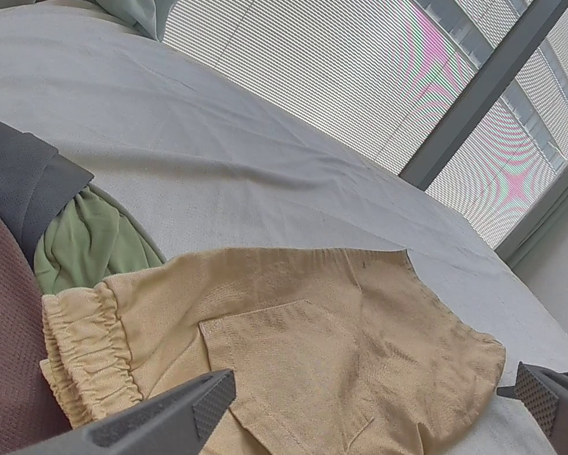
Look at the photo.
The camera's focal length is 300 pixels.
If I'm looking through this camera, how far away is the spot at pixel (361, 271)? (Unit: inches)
14.9

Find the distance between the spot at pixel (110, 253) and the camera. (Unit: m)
0.191

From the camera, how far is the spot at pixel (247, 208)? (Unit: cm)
39.2

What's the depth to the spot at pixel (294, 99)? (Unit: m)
1.148

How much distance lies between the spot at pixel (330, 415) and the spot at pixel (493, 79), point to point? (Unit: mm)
1558

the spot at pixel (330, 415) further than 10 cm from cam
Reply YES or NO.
YES

